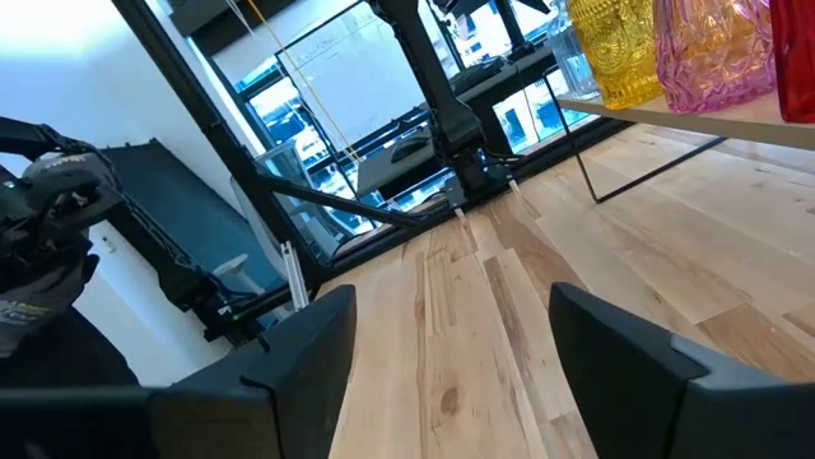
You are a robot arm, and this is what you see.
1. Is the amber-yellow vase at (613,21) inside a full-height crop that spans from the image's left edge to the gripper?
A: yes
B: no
B
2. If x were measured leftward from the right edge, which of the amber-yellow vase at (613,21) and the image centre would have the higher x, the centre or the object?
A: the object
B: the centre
B
